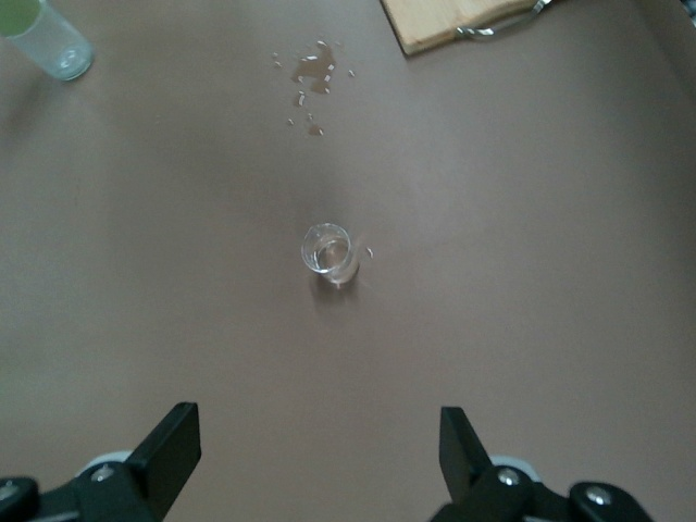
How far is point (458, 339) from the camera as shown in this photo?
1.353 ft

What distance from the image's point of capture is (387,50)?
0.52m

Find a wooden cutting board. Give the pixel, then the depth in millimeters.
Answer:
(435, 27), 489 millimeters

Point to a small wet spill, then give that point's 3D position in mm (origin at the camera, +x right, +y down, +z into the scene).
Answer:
[312, 71], at (-48, -242, 528)

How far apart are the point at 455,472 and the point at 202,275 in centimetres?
41.2

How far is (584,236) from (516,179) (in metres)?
0.09

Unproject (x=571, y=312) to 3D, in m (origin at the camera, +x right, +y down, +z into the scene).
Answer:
(0.210, 0.047, 0.399)

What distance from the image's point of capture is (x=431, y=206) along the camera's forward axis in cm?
45.3

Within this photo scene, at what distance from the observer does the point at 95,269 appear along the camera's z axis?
514mm

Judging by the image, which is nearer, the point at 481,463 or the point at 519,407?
the point at 481,463

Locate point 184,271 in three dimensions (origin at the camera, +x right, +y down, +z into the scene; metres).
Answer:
(-0.194, 0.010, 0.489)

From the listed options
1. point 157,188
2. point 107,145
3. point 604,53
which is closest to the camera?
point 604,53

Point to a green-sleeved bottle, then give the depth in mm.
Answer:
(44,37), 542 mm

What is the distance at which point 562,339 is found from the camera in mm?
394

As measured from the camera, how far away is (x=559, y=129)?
44.8cm

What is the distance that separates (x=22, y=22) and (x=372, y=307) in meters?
0.55

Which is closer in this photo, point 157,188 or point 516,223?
point 516,223

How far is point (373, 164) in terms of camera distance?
479 mm

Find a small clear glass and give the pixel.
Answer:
(328, 253)

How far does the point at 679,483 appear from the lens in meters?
0.35

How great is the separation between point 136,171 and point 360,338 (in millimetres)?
364
